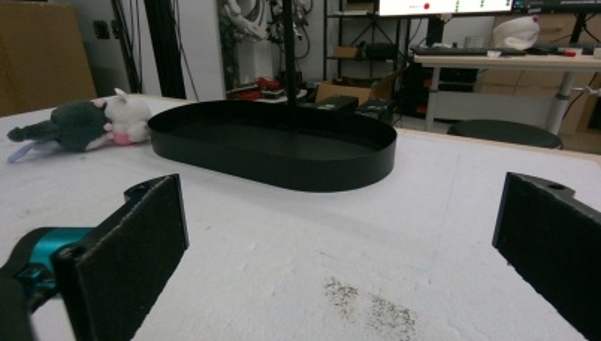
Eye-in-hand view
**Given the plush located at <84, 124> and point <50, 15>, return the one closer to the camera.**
the plush located at <84, 124>

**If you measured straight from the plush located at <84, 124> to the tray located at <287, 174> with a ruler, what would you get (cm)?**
25.0 cm

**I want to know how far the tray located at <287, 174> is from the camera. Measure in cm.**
27.8 cm

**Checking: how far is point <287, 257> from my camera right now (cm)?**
20.2 cm

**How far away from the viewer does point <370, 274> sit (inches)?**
7.4 in

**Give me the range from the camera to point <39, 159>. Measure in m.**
0.362 m

